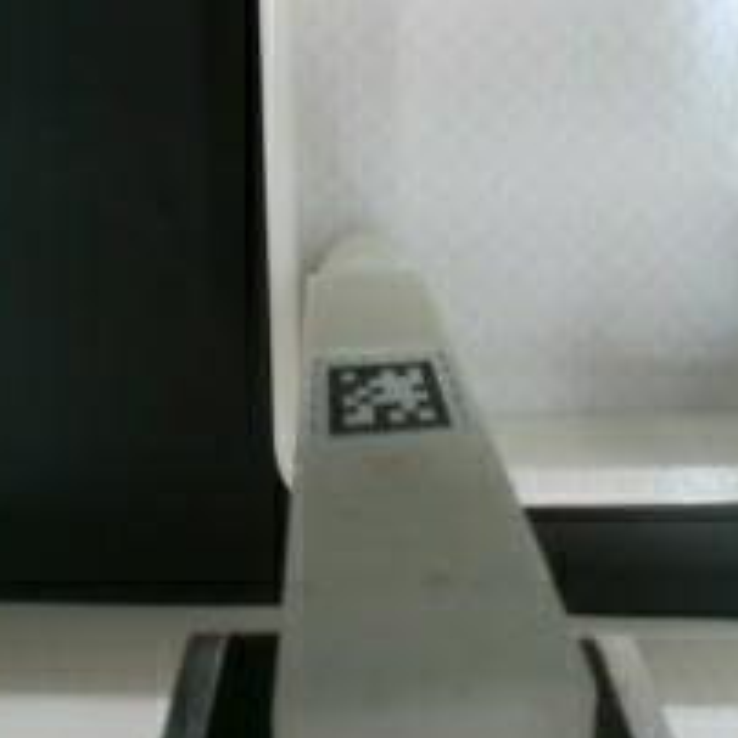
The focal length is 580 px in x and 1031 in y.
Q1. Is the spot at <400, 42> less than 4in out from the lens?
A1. no

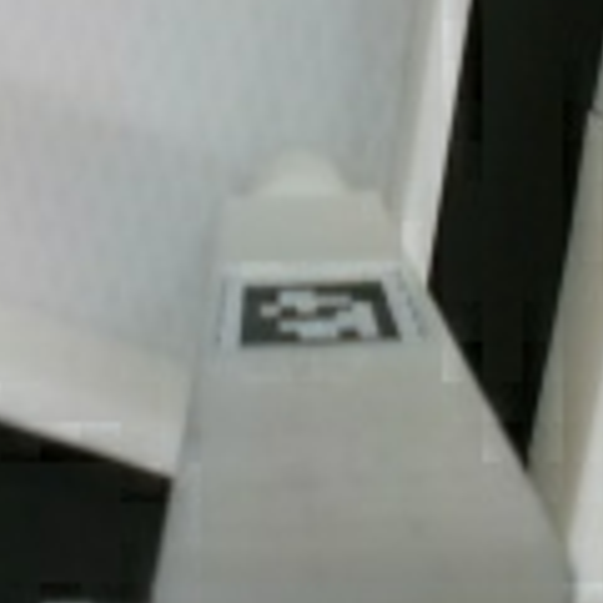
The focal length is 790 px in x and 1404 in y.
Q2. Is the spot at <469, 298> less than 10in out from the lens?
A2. yes

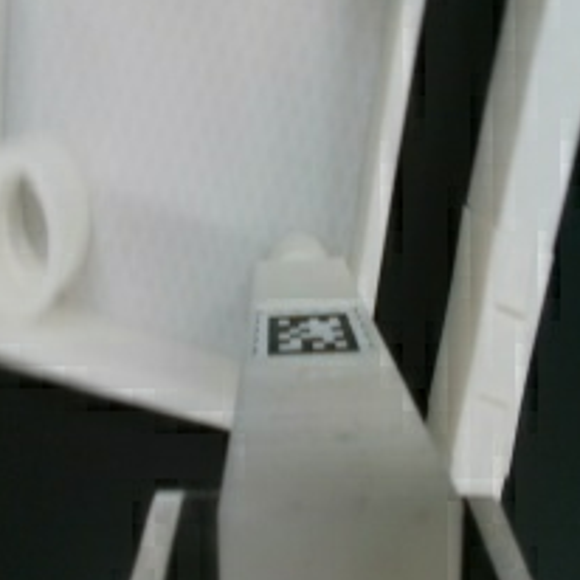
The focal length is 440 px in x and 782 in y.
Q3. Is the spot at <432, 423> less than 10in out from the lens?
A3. yes

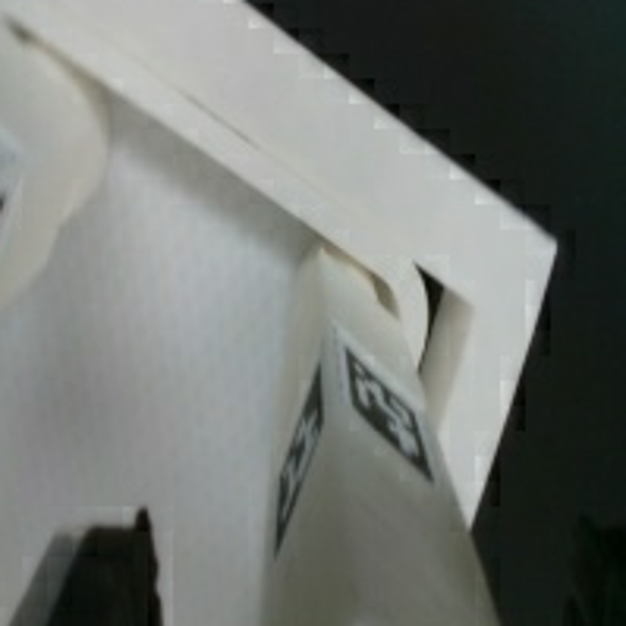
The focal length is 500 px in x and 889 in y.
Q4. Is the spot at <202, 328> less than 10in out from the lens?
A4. yes

